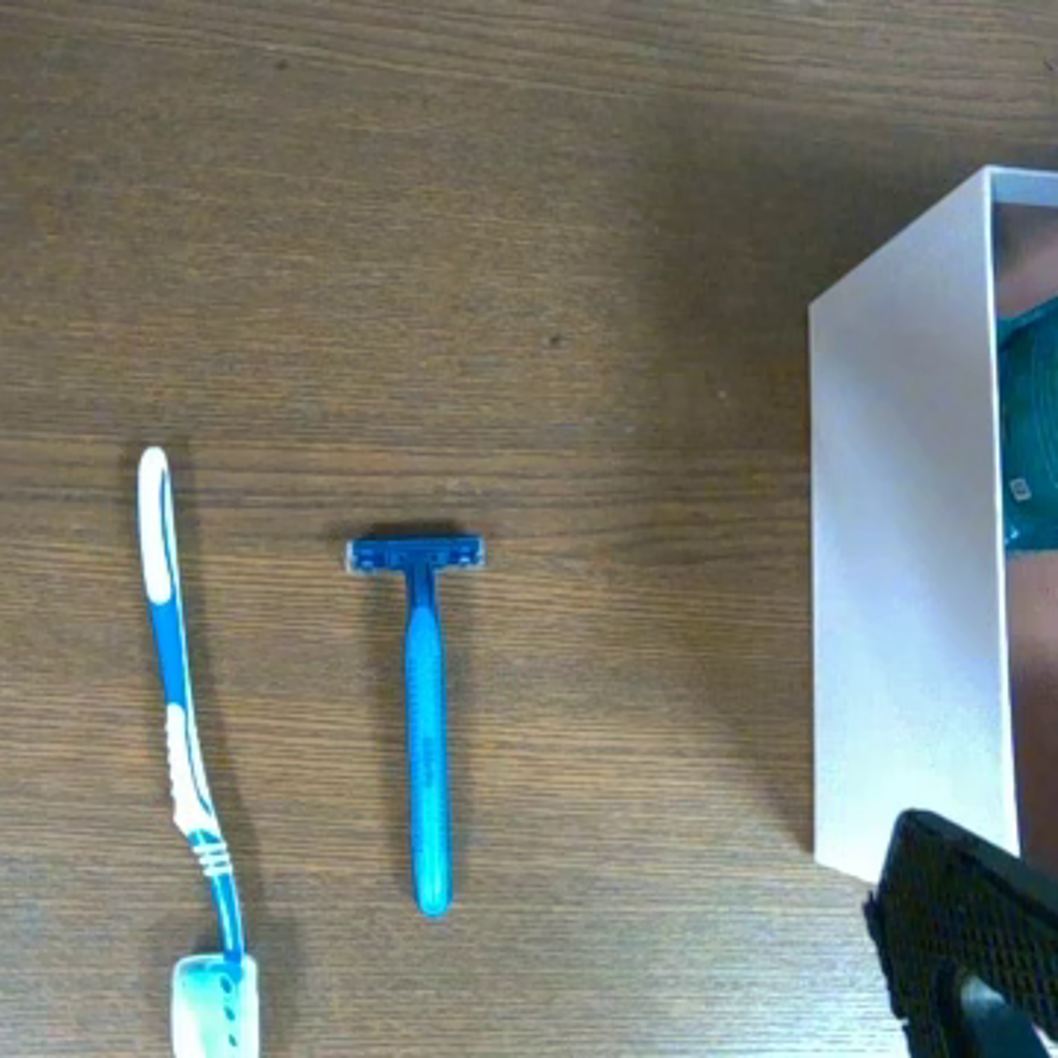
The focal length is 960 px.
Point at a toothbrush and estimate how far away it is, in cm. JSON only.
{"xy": [218, 980], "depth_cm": 27.1}
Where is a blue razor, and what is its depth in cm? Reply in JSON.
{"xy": [412, 556], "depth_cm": 29.8}
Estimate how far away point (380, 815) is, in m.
0.294
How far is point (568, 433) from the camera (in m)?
0.320
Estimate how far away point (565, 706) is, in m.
0.305
